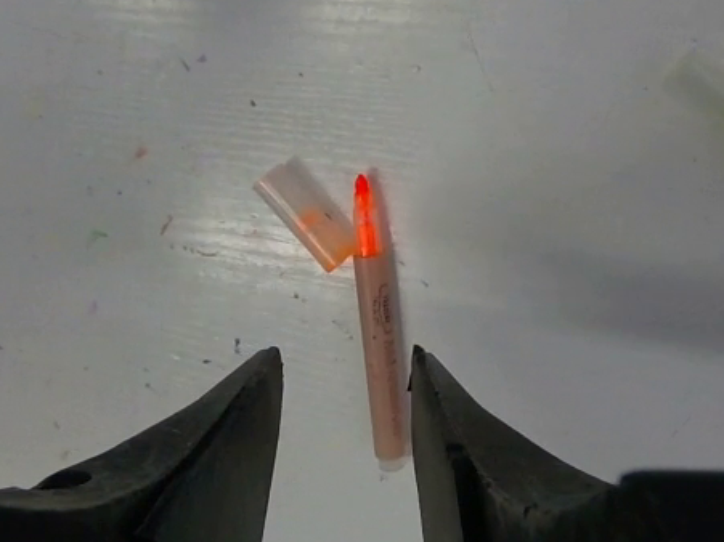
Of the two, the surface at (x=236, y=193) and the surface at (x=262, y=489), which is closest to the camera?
The surface at (x=262, y=489).

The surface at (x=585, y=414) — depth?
21.1 cm.

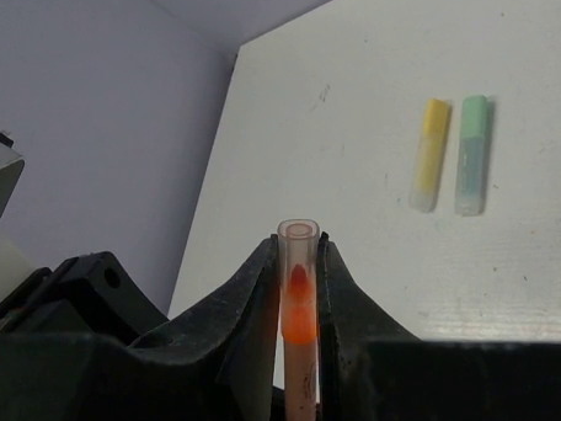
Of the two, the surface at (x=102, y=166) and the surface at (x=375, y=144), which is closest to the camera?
The surface at (x=375, y=144).

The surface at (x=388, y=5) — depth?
61.4 cm.

